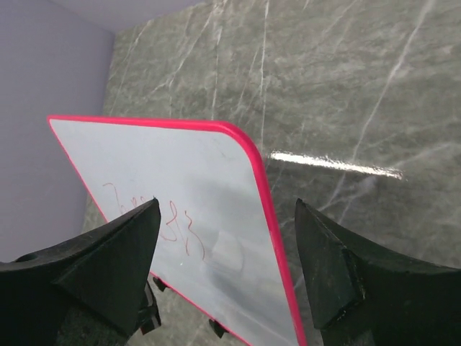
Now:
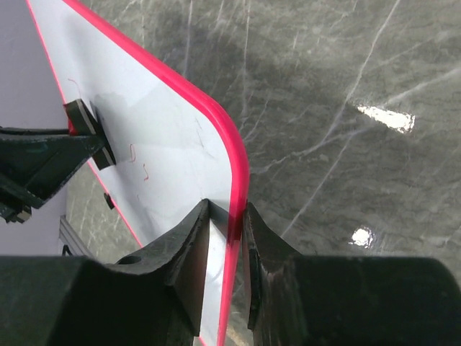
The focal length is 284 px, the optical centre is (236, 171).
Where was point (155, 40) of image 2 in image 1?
[181, 115]
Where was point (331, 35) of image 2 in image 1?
[331, 123]
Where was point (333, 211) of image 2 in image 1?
hidden
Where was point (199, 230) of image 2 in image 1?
on the gripper
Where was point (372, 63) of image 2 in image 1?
[363, 145]
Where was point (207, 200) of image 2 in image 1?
moved
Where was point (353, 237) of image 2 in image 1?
hidden
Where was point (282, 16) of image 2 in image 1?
[292, 107]
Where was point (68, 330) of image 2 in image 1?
on the gripper
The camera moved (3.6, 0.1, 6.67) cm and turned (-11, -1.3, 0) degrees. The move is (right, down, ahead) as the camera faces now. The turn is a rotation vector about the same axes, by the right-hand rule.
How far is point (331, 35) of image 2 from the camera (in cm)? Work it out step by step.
In image 1: (331, 123)
Lens distortion: small
Without the rotation = (331, 123) rotated by (11, 1.3, 0) degrees = (344, 64)
Disparity in y = 64 - 35 = 29 px
Pixels from centre = 64 - 171 = -107 px
Depth = (focal length * move down - pixels from centre * move ahead) / disparity = (284 * 0.1 - (-107) * 6.67) / 29 = (28.4 - (-713.69)) / 29 = 742.09 / 29 = 25.6 cm
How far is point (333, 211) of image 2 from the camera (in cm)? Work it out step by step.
In image 1: hidden, so can't triangulate
Depth by eye: about 25.4 cm
